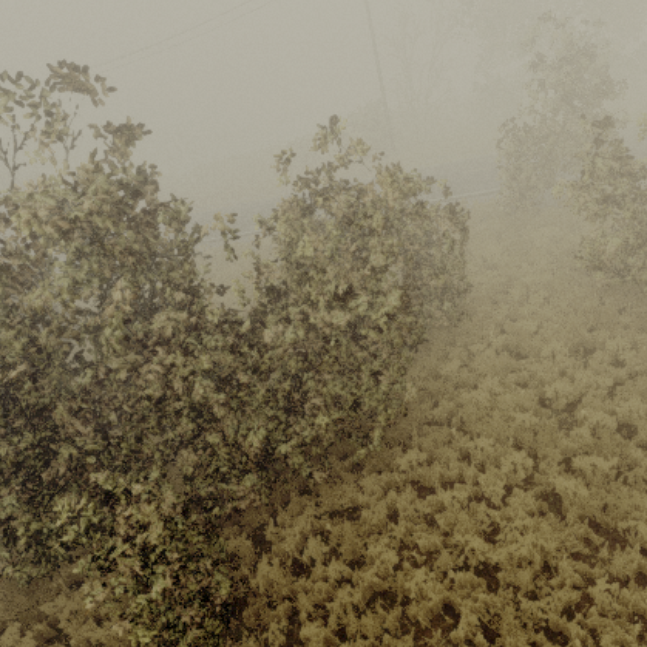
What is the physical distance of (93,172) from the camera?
25.7ft

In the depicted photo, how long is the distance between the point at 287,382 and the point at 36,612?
5751 mm

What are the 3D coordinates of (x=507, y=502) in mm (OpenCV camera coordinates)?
(3099, 3010, 7879)

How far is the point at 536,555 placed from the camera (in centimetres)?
652

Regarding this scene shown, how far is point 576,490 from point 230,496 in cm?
572

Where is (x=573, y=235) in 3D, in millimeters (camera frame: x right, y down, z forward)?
(8360, -2897, 16165)

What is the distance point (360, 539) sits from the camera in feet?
25.6

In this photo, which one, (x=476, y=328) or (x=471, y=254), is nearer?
(x=476, y=328)

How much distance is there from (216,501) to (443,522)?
164 inches

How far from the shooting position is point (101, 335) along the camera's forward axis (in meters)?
9.10

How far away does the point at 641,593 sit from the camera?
19.3 ft

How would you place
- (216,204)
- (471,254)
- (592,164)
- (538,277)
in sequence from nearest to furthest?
1. (592,164)
2. (538,277)
3. (471,254)
4. (216,204)

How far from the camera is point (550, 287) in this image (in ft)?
42.6

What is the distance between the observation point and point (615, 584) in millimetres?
6010

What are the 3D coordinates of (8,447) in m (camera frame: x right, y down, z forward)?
(-4.35, 1.74, 7.07)

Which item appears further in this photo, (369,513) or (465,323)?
(465,323)

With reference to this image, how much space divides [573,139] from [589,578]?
15.4 meters

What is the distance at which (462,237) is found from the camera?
40.5ft

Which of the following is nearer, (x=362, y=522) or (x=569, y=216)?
(x=362, y=522)

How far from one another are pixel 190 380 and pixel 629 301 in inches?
421

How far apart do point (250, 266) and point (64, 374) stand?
43.8ft

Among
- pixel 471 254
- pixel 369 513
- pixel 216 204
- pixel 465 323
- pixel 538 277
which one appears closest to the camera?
pixel 369 513

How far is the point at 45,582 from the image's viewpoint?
917 centimetres
